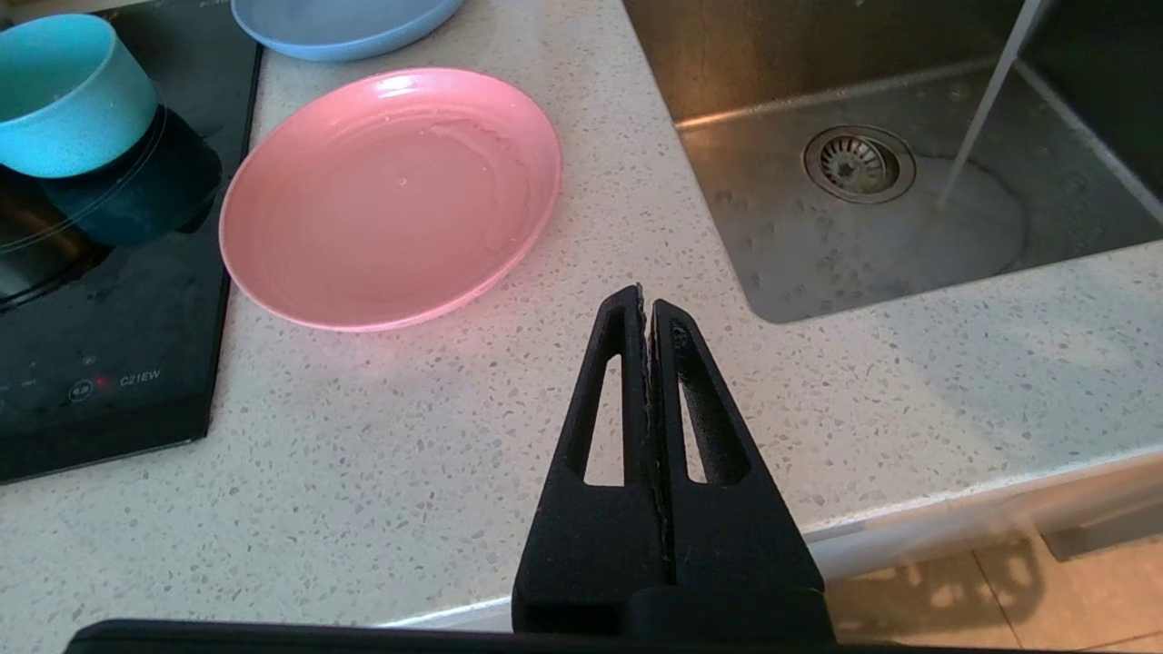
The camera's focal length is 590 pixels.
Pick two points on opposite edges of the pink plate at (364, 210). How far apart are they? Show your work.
Physical size ≈ 19.7 cm
Edges: (226, 266), (555, 135)
Size in the image = √((555 - 226)² + (266 - 135)²) = 354 px
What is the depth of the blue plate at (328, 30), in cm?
42.2
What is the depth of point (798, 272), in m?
0.562
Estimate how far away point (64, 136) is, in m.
0.359
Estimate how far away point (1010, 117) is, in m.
0.638
